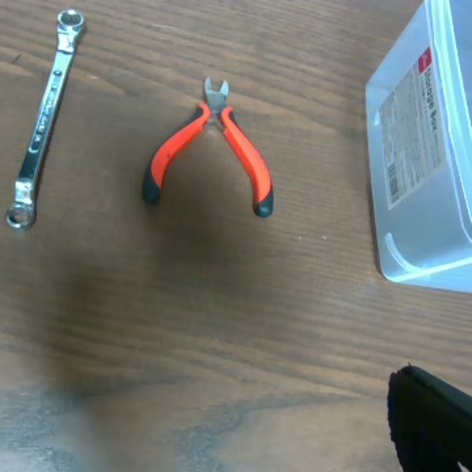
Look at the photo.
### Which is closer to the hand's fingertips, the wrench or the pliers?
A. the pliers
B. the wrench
B.

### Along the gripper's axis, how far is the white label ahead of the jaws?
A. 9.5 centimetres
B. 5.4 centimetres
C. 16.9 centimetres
C.

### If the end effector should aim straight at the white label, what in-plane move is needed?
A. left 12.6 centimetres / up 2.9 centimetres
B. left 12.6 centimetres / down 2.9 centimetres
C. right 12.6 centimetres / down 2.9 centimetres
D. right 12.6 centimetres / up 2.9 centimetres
D.

